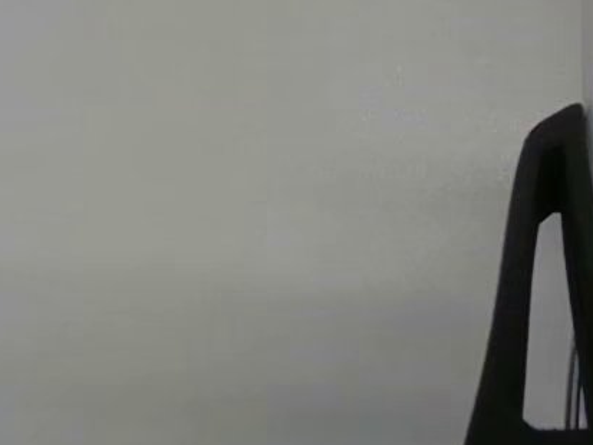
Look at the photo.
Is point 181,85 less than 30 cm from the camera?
Yes
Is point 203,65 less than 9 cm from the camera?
No
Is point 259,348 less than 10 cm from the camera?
No
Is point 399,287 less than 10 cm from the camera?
No
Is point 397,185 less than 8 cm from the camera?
No
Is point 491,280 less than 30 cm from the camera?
Yes
